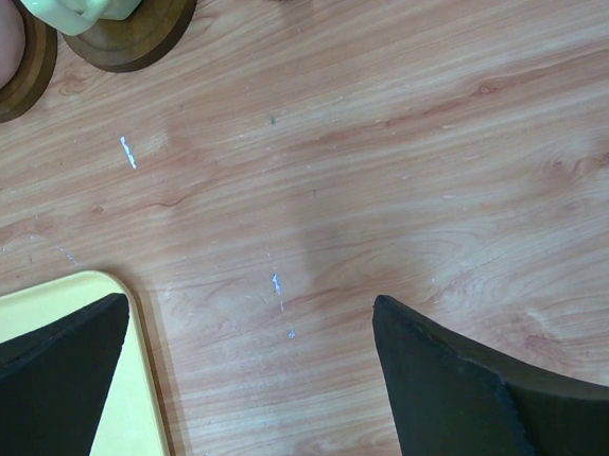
1. If the jaws kept going straight ahead, would they pass within 4 cm of the dark brown coaster @ (128, 45)?
No.
